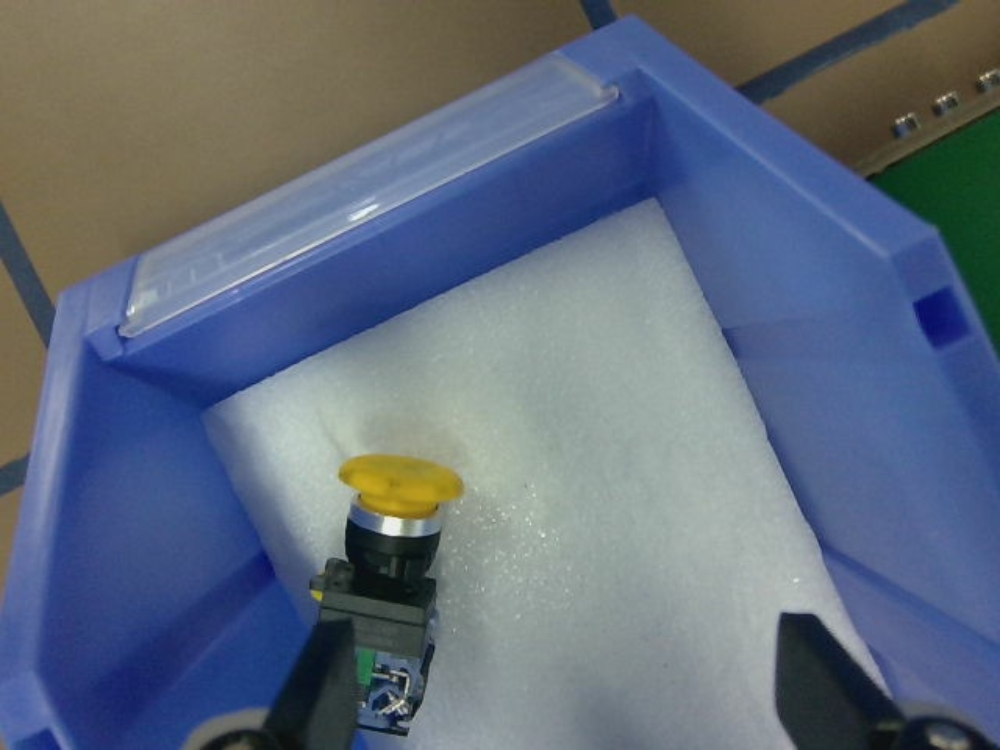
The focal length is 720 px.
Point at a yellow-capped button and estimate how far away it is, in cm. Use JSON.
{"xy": [397, 485], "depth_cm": 20.9}
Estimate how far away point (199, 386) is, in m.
0.232
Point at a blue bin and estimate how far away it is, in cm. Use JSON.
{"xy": [150, 624], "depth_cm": 17.7}
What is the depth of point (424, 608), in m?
0.219
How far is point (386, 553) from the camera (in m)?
0.217
